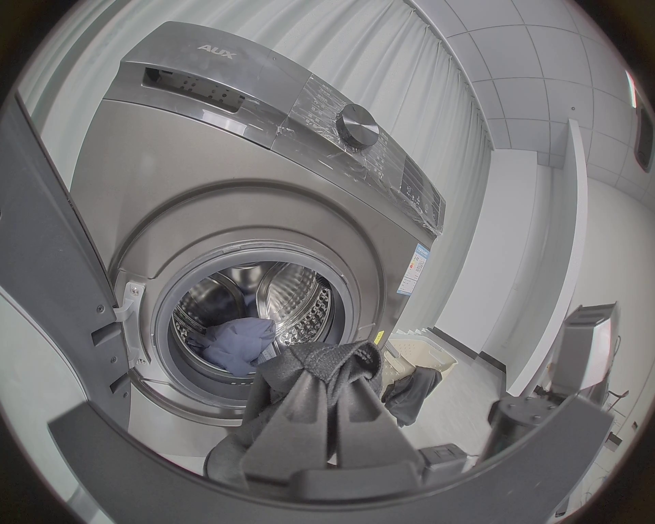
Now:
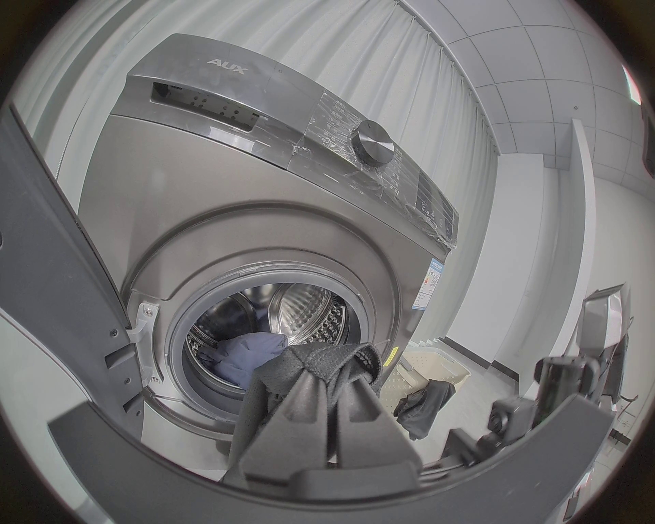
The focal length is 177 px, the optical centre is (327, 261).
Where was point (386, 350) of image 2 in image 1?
[372, 334]
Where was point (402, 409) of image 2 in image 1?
[389, 395]
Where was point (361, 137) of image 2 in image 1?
[346, 120]
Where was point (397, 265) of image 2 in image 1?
[382, 248]
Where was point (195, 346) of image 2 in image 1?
[184, 332]
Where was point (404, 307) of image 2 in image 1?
[390, 293]
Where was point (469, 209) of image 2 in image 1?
[460, 202]
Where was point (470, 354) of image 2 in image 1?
[457, 344]
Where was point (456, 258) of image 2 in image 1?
[445, 249]
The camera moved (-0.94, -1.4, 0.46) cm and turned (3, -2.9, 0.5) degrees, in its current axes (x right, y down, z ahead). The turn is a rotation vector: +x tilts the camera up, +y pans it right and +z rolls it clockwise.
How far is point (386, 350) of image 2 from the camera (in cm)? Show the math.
Same point in image 1: (372, 334)
Lens distortion: too large to triangulate
Depth ~ 34.1 cm
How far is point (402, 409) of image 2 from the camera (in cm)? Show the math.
Same point in image 1: (389, 395)
Lens distortion: too large to triangulate
Depth ~ 48.8 cm
